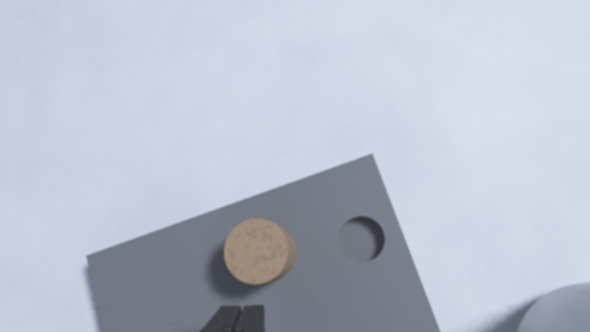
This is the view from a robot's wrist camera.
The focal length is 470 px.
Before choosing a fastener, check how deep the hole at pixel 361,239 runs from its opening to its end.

0.7 centimeters

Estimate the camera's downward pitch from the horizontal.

75 deg

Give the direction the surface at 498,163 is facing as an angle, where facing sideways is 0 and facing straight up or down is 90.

90 deg

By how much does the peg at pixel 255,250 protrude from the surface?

2.2 centimeters

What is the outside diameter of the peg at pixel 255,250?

2.4 centimeters

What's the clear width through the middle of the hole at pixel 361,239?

1.9 centimeters

